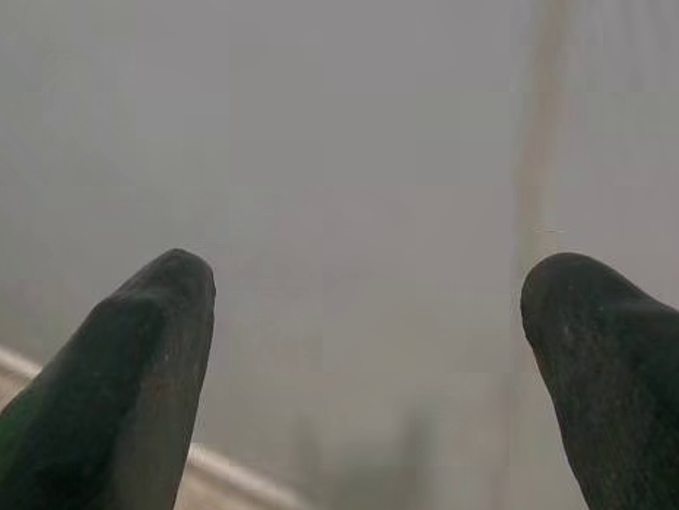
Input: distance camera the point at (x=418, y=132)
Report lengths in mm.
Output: Depth: 211 mm.
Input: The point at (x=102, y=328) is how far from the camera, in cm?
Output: That's 7.0 cm.
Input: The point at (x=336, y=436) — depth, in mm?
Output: Maybe 479 mm.
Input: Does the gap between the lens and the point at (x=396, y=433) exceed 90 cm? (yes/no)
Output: No.
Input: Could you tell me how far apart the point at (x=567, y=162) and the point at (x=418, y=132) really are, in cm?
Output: About 5.1 cm apart.
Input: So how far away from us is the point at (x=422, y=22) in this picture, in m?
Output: Roughly 0.181 m from the viewpoint.
